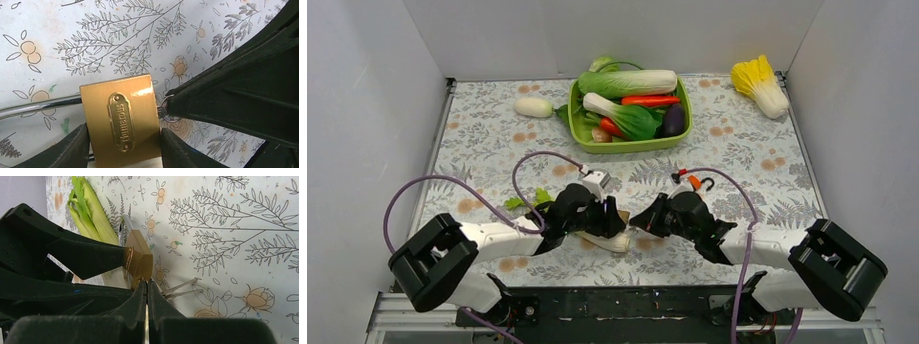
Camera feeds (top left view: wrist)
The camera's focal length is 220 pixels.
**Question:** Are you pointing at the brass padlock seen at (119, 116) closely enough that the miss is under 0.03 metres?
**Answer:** Yes

